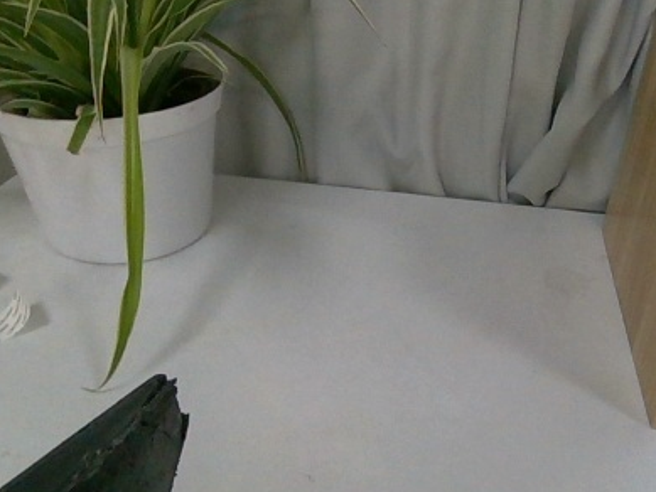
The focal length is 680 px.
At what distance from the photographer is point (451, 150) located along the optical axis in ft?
2.143

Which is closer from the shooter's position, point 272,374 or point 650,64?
point 272,374

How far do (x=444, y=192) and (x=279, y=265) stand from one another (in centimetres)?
20.7

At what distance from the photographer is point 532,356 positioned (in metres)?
0.469

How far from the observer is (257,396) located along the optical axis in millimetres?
437

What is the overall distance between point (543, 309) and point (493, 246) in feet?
0.321

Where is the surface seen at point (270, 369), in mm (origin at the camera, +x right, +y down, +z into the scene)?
(-38, 84, 460)

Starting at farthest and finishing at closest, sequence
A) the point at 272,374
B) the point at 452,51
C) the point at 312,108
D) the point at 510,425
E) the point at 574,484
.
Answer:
the point at 312,108 → the point at 452,51 → the point at 272,374 → the point at 510,425 → the point at 574,484

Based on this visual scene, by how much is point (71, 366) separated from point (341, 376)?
0.590 ft

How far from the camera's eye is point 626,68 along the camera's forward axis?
54.9 centimetres

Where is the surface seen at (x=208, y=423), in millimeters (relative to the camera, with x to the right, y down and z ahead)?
(-73, 110, 417)

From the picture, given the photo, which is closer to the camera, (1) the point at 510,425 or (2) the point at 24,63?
(1) the point at 510,425

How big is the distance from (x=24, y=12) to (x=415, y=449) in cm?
36.8

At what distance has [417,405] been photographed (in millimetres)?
430

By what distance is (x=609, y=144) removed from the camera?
1.976ft

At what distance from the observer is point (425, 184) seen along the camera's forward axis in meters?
0.679

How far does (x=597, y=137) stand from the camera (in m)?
0.600

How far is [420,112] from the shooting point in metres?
0.633

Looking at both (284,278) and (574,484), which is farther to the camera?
(284,278)

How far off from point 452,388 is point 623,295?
0.177 meters

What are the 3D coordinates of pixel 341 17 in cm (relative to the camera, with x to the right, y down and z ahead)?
(1.3, -19.9, 59.5)

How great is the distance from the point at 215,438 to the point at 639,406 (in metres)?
0.273

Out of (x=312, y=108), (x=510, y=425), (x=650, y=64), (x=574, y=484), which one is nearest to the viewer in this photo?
(x=574, y=484)
